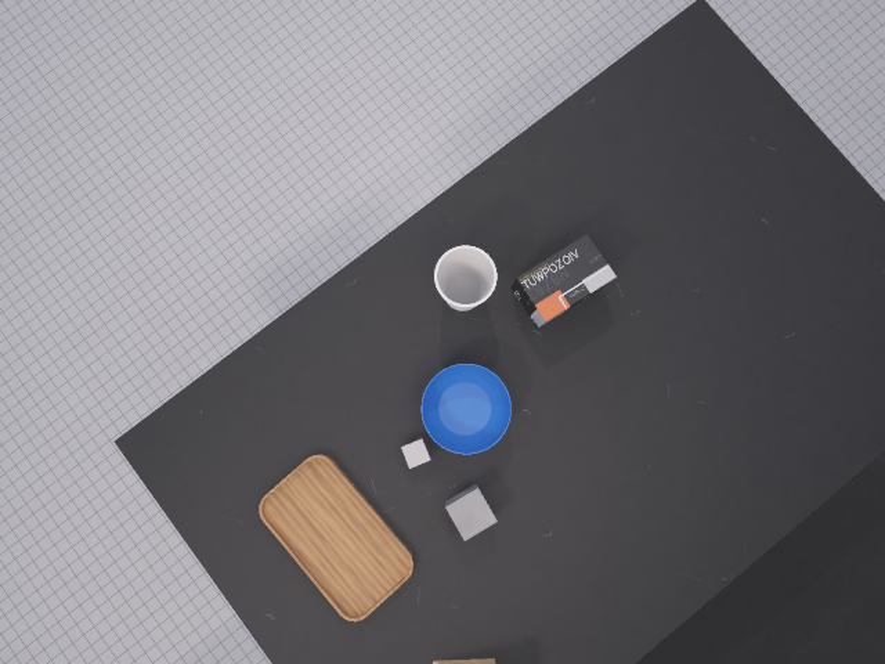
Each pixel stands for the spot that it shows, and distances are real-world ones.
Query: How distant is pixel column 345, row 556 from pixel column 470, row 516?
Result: Approximately 166 millimetres.
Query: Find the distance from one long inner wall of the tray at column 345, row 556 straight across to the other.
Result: Approximately 102 millimetres.
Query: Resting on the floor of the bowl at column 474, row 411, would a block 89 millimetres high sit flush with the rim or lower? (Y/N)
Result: N.
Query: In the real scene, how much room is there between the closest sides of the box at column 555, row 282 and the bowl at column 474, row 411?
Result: Approximately 85 millimetres.
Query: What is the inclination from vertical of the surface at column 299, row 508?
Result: Approximately 90 deg.
